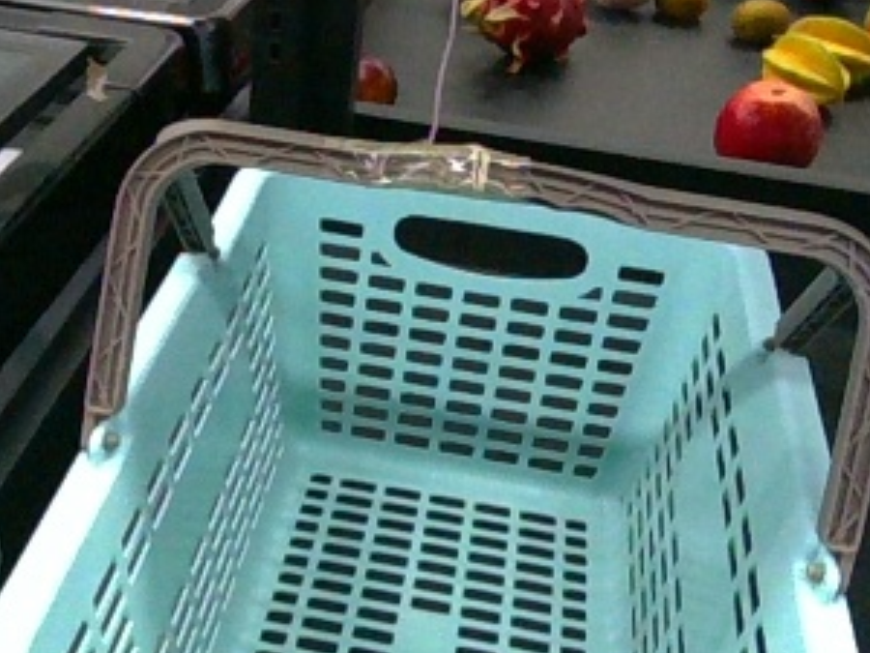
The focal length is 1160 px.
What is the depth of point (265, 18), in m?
0.90
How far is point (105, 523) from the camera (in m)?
0.43
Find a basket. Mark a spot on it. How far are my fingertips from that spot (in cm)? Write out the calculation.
Where the fingertips would meet: pixel (458, 501), depth ~ 10.2 cm
Basket: pixel (726, 538), depth ~ 50.5 cm
Forward = object depth - fingertip depth = 50.5 - 10.2 = 40.3 cm
Right of the fingertips ~ 15.8 cm
Down from the fingertips ~ 9.0 cm
Total distance = sqrt(forward**2 + right**2 + down**2) = sqrt(40.3**2 + 15.8**2 + 9.0**2) = 44.2 cm
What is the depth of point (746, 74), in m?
1.33
